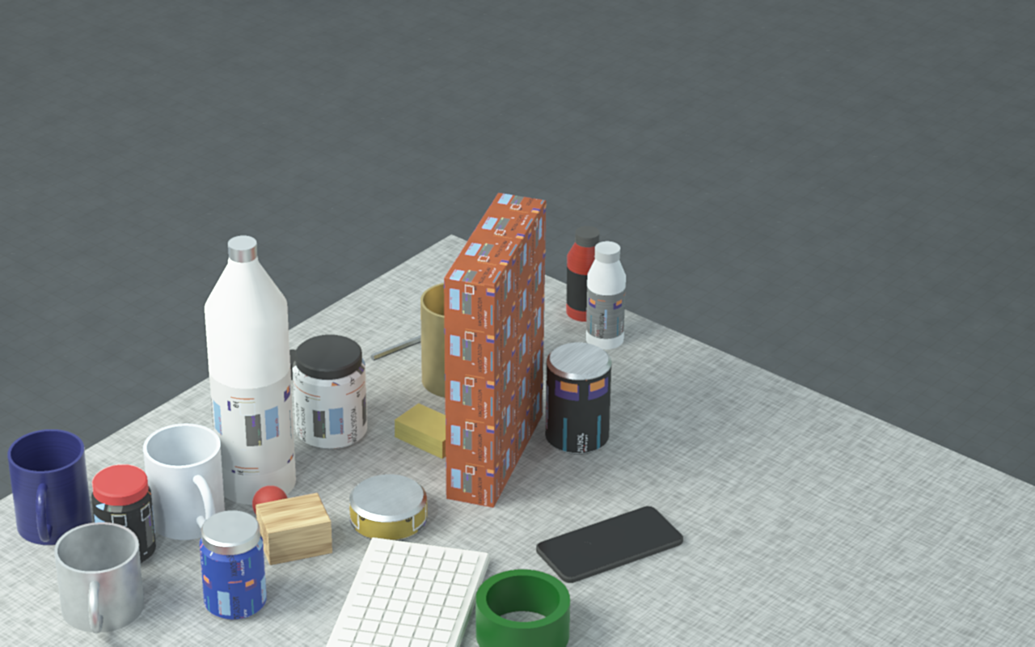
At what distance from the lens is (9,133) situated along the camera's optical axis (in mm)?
5154

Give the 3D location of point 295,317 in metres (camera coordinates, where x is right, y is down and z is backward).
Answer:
(-0.406, -0.011, -4.559)

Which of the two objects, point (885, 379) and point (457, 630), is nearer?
point (457, 630)

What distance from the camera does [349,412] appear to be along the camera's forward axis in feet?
9.275

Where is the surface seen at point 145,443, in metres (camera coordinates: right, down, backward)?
(-0.402, 0.130, -2.692)

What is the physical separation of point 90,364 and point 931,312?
1533 millimetres

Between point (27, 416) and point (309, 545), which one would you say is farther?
point (27, 416)

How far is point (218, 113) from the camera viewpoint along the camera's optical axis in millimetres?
5234

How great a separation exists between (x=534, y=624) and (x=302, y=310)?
2130mm

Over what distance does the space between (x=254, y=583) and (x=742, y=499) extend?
22.29 inches

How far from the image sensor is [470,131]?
5175 mm

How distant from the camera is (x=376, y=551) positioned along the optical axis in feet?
8.752

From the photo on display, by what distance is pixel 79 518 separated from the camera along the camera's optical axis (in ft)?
8.854

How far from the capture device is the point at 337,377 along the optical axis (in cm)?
279.8

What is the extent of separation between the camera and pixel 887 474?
9.249 feet

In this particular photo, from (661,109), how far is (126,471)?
2782 mm
